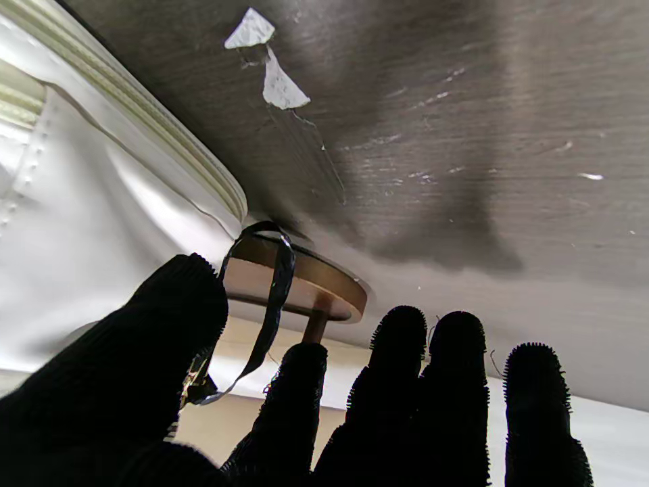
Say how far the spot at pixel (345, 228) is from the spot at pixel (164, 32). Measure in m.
0.093m
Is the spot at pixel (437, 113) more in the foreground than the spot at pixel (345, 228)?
Yes
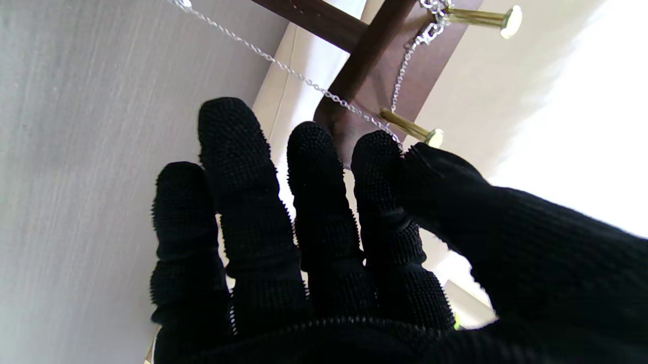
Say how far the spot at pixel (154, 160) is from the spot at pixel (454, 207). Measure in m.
0.294m
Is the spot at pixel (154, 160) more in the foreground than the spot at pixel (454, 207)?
No
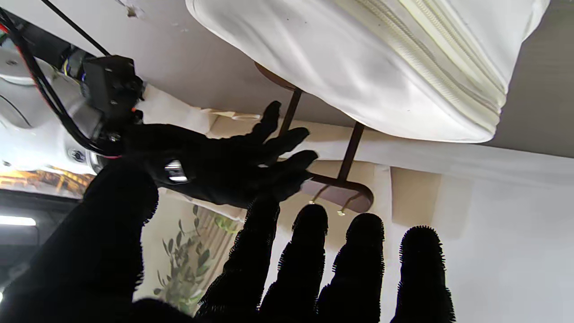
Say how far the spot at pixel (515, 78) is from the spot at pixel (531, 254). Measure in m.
0.290m
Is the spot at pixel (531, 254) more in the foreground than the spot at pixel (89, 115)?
No
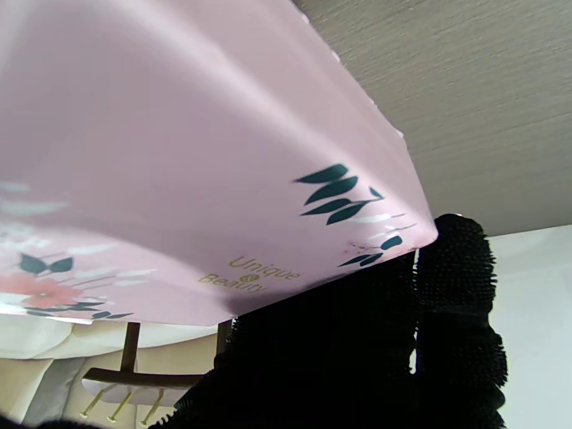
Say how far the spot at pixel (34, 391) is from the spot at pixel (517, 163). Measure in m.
0.798m
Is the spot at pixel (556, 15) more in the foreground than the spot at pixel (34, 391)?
Yes
